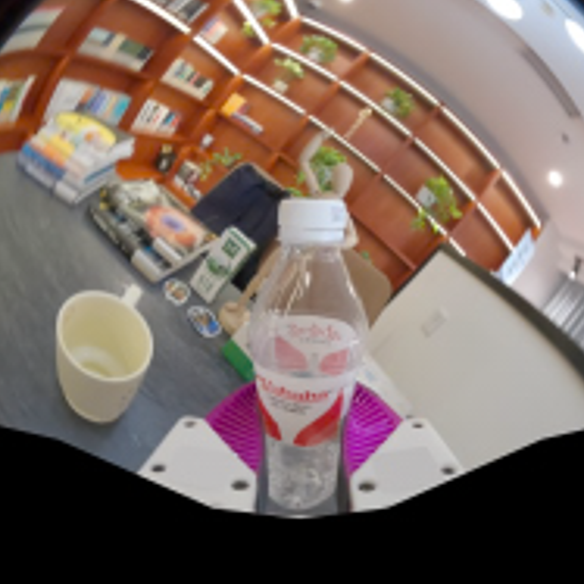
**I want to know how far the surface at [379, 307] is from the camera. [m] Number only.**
1.074

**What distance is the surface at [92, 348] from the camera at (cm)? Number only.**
22.7

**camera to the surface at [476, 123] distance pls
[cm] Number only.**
162.5

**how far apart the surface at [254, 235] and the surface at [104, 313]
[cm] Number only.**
83.6

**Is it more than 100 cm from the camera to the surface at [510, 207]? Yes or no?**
yes

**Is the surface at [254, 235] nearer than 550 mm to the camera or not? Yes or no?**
no

